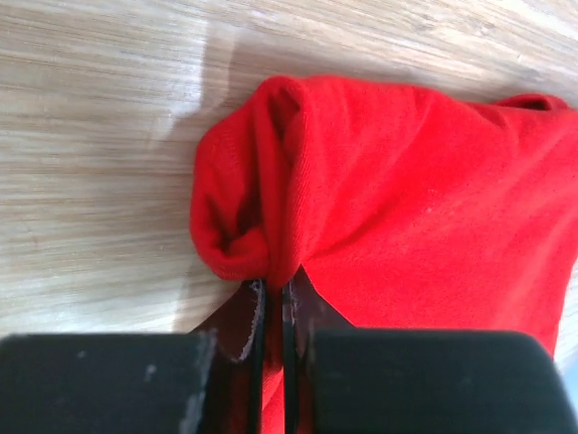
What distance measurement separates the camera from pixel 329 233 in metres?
0.146

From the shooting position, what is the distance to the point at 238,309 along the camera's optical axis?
94 mm

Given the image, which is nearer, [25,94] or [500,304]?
[25,94]

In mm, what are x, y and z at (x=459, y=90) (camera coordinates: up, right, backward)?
(53, 71, -164)

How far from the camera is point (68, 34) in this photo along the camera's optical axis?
0.285 ft

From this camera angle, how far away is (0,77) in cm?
8.4

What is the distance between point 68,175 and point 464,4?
14.4 cm

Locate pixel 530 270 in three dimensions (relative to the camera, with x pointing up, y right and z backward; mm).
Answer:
(-34, 154, -250)

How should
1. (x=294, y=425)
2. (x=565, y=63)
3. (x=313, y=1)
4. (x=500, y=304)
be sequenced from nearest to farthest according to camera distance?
(x=294, y=425), (x=313, y=1), (x=565, y=63), (x=500, y=304)

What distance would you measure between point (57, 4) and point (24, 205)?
0.049 m

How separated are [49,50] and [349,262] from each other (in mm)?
120

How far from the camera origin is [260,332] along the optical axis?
8.3cm

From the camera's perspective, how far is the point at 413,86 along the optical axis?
0.143m

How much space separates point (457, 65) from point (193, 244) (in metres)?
0.123

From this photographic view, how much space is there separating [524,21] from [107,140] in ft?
0.559

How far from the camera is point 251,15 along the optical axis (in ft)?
0.347

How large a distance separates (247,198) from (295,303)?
0.040 m

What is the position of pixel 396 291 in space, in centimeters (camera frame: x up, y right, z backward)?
(-3.5, 5.0, -18.4)

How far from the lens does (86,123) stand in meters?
0.098

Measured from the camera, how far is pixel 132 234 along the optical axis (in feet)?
0.391

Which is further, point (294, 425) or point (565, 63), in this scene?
point (565, 63)

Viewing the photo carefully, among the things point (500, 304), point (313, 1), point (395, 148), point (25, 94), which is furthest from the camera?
point (500, 304)

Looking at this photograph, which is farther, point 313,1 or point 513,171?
point 513,171
